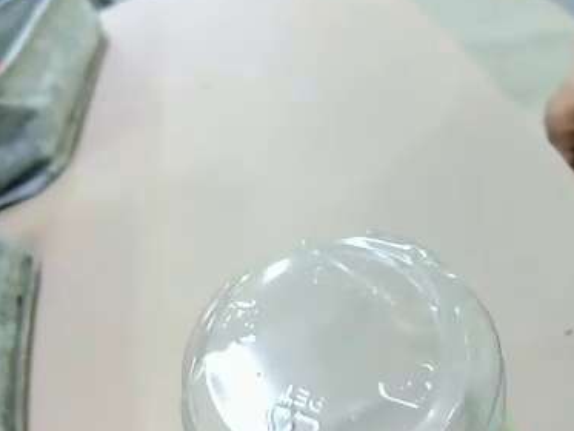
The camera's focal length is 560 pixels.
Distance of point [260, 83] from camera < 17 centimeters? no
